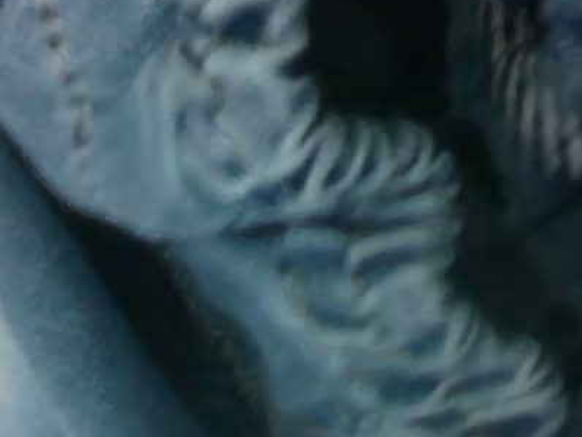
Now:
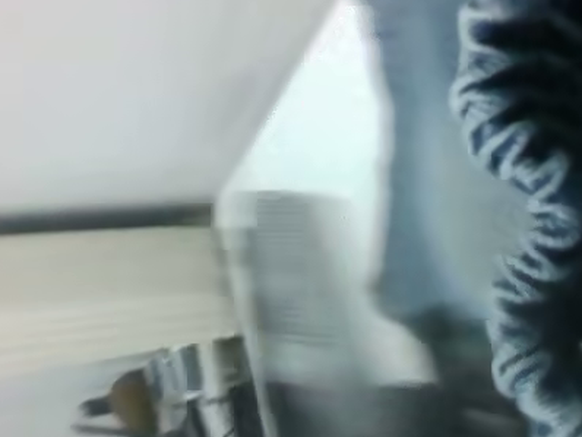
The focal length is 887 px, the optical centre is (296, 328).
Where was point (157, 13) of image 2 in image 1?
out of view
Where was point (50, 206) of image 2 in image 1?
out of view
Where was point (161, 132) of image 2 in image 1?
out of view
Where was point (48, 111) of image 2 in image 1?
out of view
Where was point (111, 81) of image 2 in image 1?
out of view
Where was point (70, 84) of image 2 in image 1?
out of view
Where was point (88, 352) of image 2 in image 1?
out of view
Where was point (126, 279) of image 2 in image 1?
out of view
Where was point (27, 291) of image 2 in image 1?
out of view
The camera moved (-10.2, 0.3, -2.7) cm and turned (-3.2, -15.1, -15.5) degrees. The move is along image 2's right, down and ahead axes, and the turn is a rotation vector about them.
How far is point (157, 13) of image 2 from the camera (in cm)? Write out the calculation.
Match in image 1: out of view, so can't triangulate
Depth by eye ≈ 63.3 cm
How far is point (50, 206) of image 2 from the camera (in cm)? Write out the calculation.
Match in image 1: out of view, so can't triangulate
Depth by eye ≈ 99.5 cm
